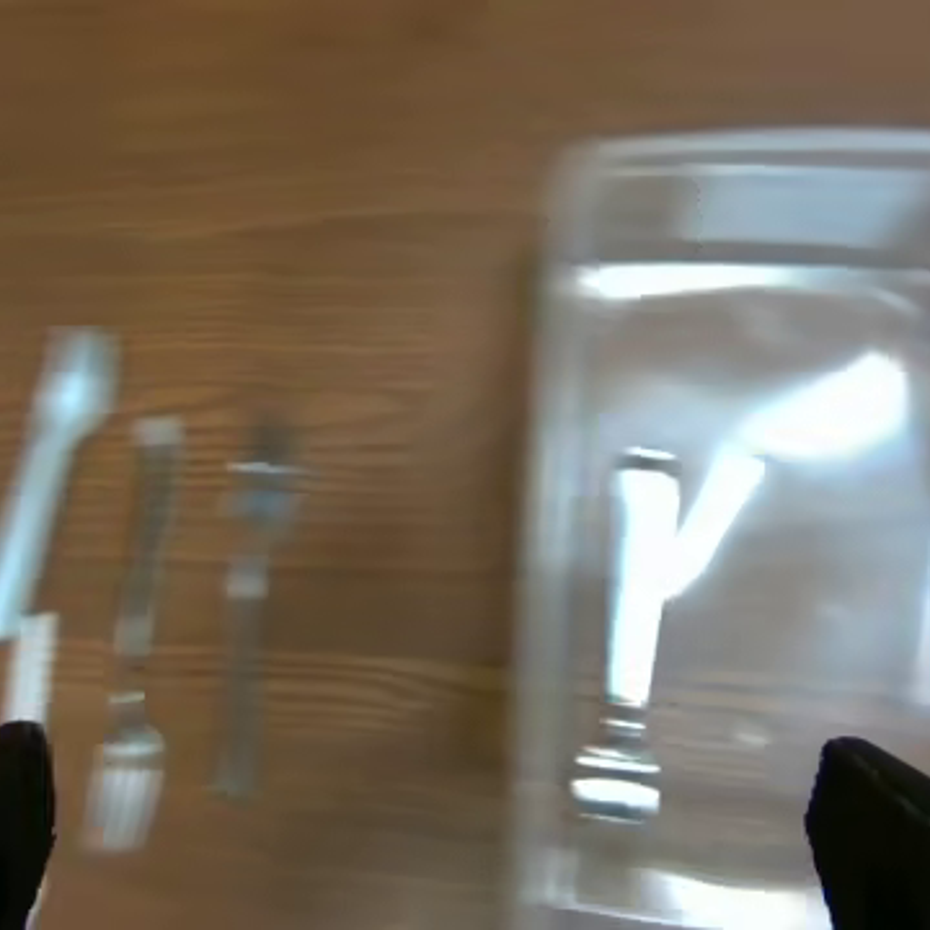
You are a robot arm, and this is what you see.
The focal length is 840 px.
Along the gripper's axis, how far is the container @ (851, 321) ahead of the jaws?
Options: 29.1 cm | 6.6 cm | 13.8 cm
29.1 cm

side-to-side offset of the container @ (851, 321) from fingertips
Options: left by 18.3 cm | right by 18.3 cm
right by 18.3 cm

